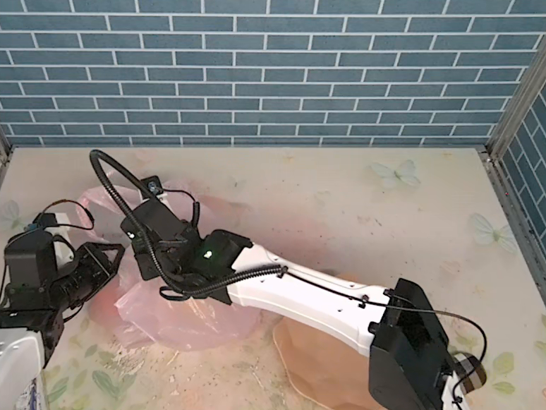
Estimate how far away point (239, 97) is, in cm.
115.5
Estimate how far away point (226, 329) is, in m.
0.860
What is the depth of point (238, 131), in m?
1.248
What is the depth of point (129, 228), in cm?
63.9
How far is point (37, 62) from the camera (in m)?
1.088
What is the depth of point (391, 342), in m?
0.507
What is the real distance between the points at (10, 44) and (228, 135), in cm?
51.1
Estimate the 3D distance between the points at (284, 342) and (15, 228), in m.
0.605
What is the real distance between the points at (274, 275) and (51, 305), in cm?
30.5
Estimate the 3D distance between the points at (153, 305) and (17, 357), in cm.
29.3
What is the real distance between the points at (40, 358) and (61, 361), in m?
0.314
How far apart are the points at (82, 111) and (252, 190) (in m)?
0.430
